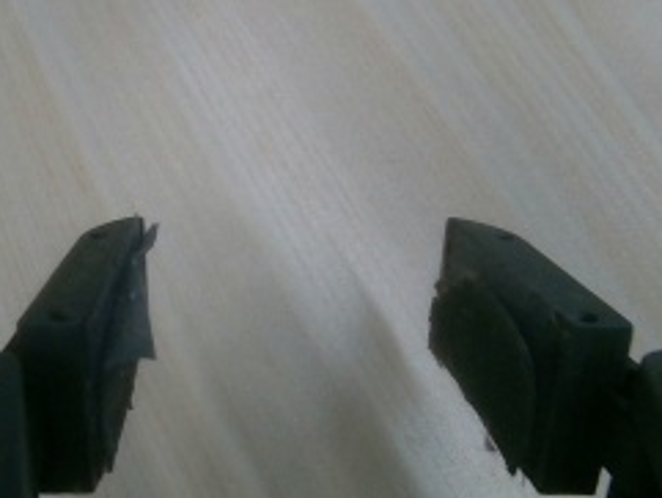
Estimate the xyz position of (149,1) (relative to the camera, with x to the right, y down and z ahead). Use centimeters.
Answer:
(-4.8, -6.6, 15.0)

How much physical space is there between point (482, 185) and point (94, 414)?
0.108m

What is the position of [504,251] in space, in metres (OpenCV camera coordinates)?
(0.024, 0.000, 0.089)

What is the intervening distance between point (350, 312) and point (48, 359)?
0.080 metres

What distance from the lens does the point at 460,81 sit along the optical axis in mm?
156

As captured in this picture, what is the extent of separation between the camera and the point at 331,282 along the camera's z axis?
13.7cm

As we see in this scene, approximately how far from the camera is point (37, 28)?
0.143m

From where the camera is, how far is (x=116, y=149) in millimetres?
138

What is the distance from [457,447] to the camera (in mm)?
131

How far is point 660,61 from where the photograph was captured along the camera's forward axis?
16.6 centimetres

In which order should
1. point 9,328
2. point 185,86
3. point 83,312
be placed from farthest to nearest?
point 185,86 → point 9,328 → point 83,312

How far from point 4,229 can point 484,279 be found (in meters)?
0.105

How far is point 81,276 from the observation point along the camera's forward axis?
0.246 ft

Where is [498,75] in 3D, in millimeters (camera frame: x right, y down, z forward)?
(42, -44, 158)

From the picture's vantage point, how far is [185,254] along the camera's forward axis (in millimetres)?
133

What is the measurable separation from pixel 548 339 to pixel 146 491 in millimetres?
85

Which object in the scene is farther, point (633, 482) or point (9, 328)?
point (9, 328)

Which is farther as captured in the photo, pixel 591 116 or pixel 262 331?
pixel 591 116

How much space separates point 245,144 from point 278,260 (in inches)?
1.17

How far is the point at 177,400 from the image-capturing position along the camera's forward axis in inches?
4.91

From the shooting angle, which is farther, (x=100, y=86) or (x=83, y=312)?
(x=100, y=86)

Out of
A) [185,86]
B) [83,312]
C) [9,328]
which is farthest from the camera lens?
[185,86]

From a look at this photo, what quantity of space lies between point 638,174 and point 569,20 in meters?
0.045
